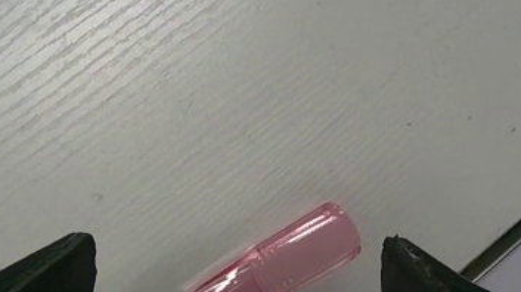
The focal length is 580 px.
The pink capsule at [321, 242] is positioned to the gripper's right.
